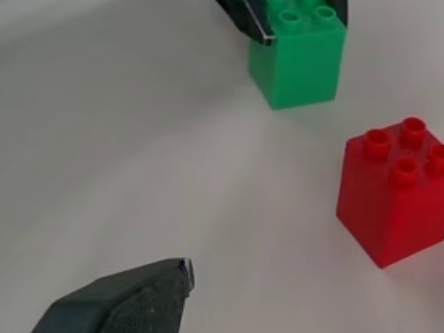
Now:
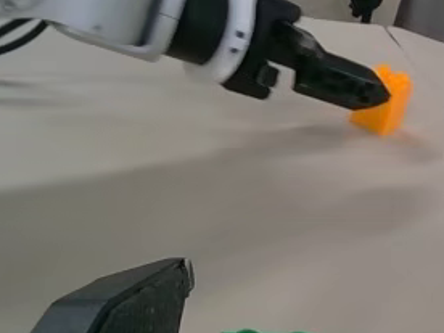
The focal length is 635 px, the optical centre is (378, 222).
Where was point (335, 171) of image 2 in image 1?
out of view
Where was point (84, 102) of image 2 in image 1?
out of view
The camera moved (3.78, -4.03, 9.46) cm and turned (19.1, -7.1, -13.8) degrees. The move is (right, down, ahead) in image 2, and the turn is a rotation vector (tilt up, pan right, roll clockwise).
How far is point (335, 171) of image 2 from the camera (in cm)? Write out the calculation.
Match in image 1: out of view, so can't triangulate
Estimated depth ≈ 39.9 cm
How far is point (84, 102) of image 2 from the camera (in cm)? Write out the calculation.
Match in image 1: out of view, so can't triangulate
Estimated depth ≈ 37.9 cm
